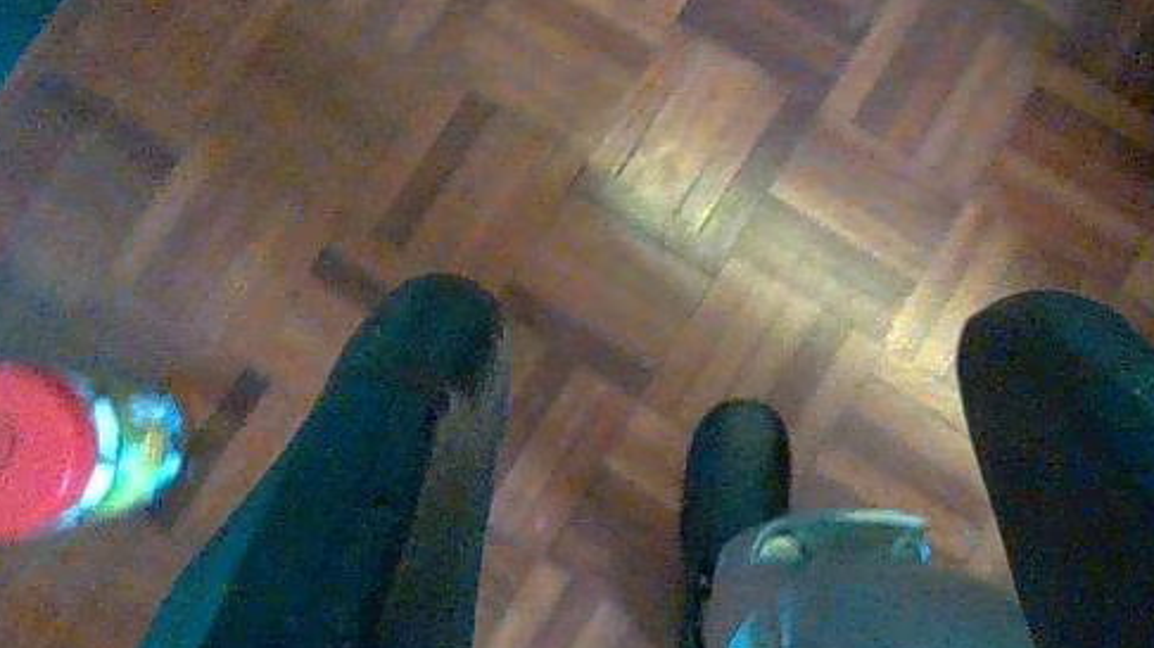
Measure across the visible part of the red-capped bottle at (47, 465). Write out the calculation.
Actual size ≈ 9.2 cm
Edge pixels: (47, 371), (47, 530)
Apparent size = 530 − 371 = 159 px
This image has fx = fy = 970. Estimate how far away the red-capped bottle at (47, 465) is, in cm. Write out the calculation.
Depth = focal length × actual size / apparent size = 970 × 9.2 / 159 = 56.1 cm
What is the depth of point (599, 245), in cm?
66.5
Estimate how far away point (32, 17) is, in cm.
69.0
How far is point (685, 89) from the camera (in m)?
0.69
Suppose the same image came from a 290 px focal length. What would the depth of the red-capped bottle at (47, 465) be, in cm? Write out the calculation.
Depth = focal length × actual size / apparent size = 290 × 9.2 / 159 = 16.8 cm
